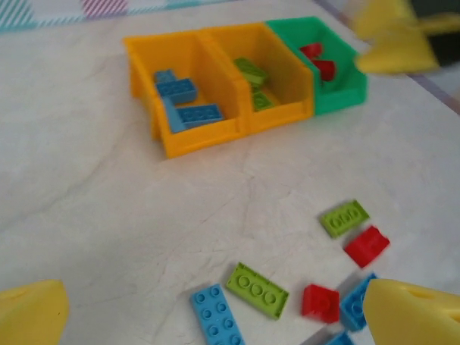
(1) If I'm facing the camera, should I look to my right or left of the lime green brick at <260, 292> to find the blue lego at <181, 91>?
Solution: Right.
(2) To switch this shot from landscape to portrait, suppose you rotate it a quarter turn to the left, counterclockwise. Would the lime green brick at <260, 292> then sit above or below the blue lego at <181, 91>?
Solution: Above.
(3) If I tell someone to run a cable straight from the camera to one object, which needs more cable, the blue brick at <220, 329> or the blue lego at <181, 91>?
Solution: The blue lego.
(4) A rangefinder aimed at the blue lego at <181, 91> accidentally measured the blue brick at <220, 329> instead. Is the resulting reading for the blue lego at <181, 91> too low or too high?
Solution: Too low.
